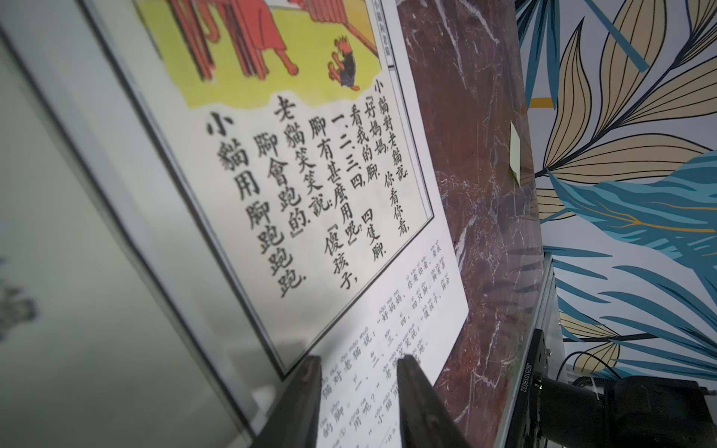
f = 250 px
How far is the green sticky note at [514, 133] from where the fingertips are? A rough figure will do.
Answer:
The gap is 37 cm.
